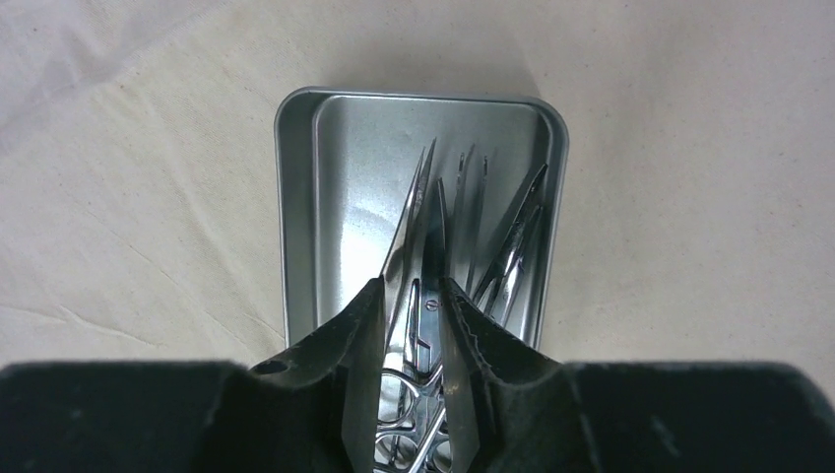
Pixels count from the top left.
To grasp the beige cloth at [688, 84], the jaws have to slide right.
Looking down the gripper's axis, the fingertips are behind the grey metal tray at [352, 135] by 0.044 m.
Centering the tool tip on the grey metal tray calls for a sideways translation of 0.021 m left.
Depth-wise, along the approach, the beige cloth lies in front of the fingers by 0.038 m.
